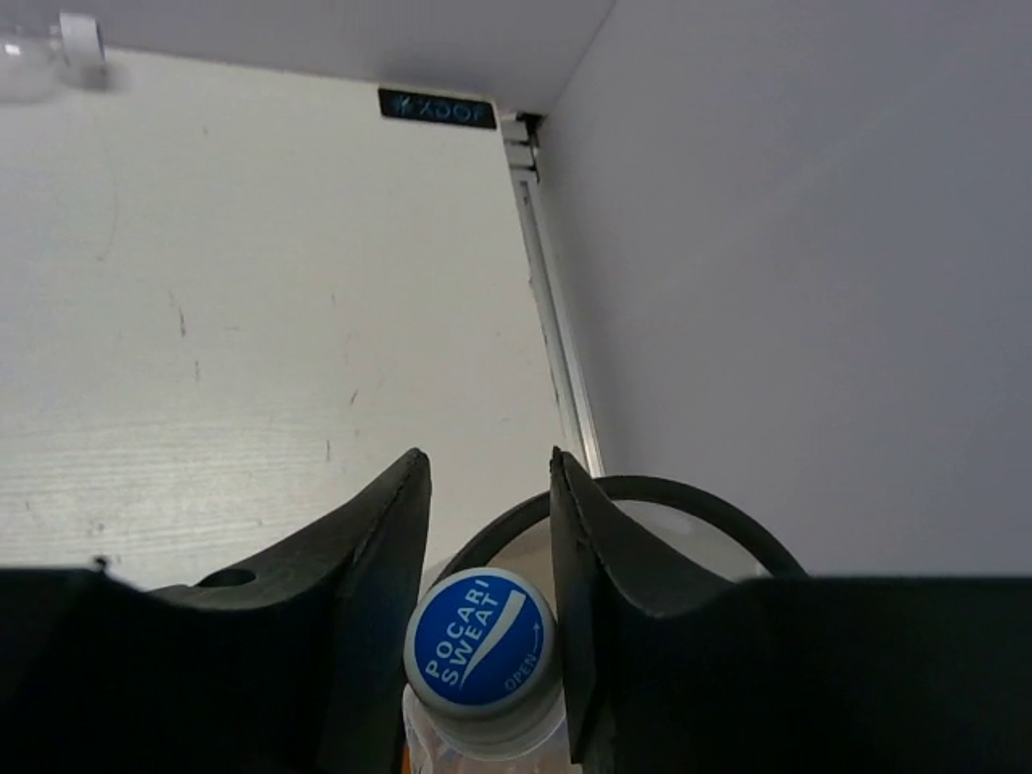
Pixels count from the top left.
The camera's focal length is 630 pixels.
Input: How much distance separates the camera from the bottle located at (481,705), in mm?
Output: 99
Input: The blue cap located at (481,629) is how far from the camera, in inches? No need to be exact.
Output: 4
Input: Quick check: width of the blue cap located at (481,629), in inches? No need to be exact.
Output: 1
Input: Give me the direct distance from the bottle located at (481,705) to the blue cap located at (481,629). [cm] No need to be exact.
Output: 1
